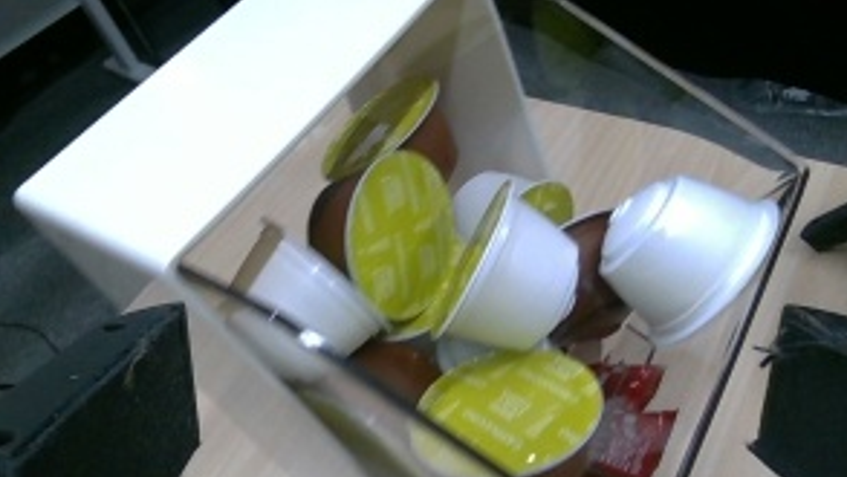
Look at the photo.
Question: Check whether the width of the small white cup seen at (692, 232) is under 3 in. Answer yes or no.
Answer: yes

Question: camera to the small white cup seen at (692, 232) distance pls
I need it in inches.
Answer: 6.8 in

